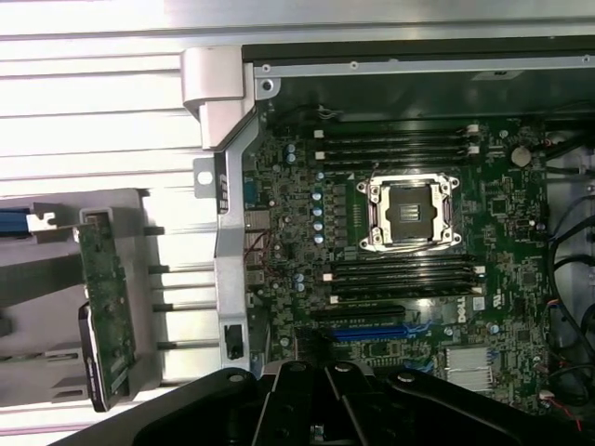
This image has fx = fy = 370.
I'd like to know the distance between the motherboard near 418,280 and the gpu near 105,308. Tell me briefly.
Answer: Roughly 28.8 cm.
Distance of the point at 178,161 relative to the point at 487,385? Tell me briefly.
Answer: Estimated: 38.4 cm.
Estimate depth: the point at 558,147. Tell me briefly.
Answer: Estimated at 37.1 cm.
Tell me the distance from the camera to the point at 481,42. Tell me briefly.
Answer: Depth: 20.9 cm.
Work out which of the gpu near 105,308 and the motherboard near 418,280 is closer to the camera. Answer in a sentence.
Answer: The gpu is the nearer one.
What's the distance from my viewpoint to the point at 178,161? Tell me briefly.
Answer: 37.1 cm, roughly.
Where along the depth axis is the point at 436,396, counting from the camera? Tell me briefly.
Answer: About 9.2 cm from the camera.
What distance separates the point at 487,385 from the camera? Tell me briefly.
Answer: Roughly 36.3 cm from the viewpoint.
